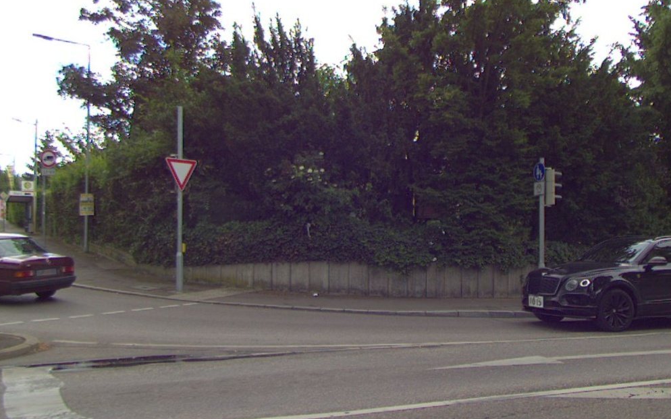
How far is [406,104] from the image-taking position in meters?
19.2

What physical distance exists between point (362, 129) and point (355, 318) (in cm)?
666

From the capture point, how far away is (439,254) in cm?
1672

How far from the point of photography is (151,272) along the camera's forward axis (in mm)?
17765

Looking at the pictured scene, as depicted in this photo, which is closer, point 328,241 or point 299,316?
point 299,316

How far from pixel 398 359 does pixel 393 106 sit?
11.0m

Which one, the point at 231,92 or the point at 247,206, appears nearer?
the point at 231,92

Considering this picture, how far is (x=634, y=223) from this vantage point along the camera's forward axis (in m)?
19.4

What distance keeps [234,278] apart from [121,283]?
9.18 feet

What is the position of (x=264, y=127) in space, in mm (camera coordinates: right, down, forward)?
(-1800, -1997, 17020)

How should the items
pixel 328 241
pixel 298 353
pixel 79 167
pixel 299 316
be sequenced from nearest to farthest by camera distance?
pixel 298 353, pixel 299 316, pixel 328 241, pixel 79 167

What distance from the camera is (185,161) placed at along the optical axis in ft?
53.3

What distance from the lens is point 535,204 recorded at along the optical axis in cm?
1899

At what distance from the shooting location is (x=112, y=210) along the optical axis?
23.0 m

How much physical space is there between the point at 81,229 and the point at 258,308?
17.1m

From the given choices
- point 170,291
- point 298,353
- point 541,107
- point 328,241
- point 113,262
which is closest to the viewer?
point 298,353

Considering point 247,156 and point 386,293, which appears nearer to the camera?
point 386,293

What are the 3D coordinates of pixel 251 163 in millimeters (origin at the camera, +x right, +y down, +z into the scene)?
(-2172, -1128, 17239)

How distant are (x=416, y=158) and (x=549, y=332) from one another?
7.70 metres

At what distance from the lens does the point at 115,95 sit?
22.9m

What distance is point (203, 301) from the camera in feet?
44.3

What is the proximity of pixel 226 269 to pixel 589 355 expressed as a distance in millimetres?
10676

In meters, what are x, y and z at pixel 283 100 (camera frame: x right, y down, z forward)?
(-1.31, -2.61, 16.74)
